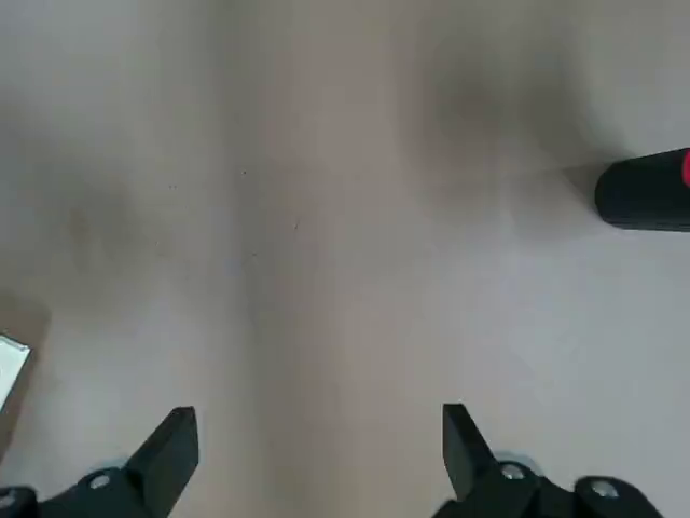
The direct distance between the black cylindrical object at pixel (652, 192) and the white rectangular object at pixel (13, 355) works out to 83.7 centimetres.
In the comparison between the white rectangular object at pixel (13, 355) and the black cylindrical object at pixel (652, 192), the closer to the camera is the black cylindrical object.
